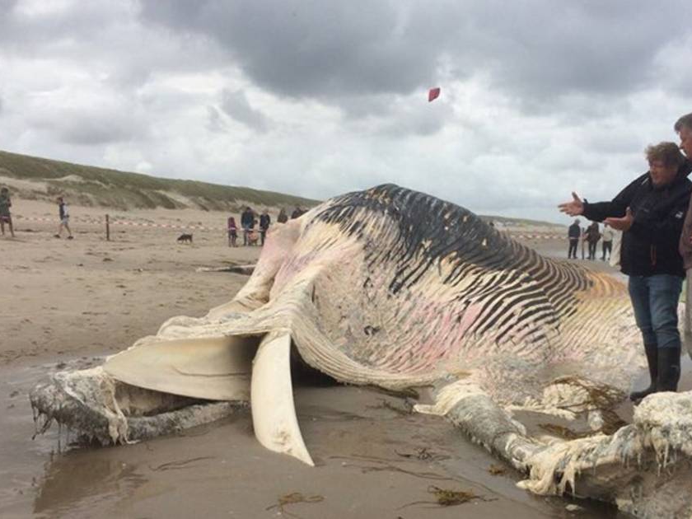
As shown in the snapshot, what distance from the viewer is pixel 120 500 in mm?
3029

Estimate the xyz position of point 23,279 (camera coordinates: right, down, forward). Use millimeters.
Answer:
(-4691, 295, 10698)

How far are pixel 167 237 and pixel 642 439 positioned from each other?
26704mm

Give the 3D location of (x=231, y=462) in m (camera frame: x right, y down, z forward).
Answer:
(-0.54, 0.96, 3.42)

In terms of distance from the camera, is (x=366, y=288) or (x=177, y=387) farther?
(x=366, y=288)

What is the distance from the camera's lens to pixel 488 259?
19.7ft

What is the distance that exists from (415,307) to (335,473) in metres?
2.49

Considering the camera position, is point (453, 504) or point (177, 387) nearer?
point (453, 504)

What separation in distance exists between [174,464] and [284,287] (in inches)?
98.1

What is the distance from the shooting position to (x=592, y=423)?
4.45 m

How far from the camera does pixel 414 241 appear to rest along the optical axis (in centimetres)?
607

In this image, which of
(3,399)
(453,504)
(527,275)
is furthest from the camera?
(527,275)

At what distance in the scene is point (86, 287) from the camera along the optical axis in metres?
10.5

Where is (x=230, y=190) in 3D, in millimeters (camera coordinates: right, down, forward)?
(-11852, -7071, 74231)

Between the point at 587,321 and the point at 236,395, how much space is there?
3082mm

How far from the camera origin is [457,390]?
4.53 metres

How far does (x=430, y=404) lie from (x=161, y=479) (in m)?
1.99

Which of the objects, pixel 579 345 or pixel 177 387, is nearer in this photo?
pixel 177 387

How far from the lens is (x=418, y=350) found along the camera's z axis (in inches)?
211

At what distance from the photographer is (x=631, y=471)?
2841mm

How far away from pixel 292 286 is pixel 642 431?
3.17 m

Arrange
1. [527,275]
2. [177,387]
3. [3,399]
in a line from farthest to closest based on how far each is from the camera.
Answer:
[527,275], [3,399], [177,387]

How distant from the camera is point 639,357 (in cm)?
556
